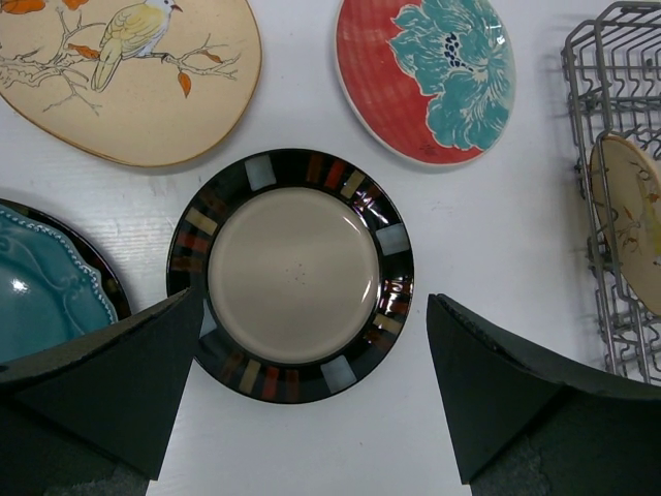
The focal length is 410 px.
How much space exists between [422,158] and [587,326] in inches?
12.29

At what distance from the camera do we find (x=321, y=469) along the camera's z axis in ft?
1.24

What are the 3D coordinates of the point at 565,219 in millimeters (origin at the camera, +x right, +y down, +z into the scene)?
(292, -38, 496)

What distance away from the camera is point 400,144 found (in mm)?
396

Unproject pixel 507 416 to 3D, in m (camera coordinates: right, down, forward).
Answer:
(0.037, 0.034, 0.083)

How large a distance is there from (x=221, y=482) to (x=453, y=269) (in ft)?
1.00

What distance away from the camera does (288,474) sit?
0.37m

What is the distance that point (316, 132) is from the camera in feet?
1.28

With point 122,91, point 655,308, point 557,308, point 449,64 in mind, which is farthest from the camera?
point 557,308

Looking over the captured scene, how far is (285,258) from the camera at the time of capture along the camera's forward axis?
0.37 m

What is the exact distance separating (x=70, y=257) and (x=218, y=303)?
114mm

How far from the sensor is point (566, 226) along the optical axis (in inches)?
19.52

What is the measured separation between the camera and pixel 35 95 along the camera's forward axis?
300 mm

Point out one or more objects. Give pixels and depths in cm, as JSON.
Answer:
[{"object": "dark striped-rim plate", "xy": [292, 274], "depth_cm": 36.8}, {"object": "beige bird plate", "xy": [134, 83], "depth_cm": 33.4}, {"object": "teal plate", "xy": [48, 280], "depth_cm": 29.1}, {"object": "blue flower", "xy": [425, 79], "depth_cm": 42.4}]

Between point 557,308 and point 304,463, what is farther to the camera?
point 557,308

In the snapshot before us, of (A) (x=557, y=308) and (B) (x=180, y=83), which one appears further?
(A) (x=557, y=308)

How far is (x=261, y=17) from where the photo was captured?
14.84 inches

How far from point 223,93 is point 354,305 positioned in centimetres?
22.4
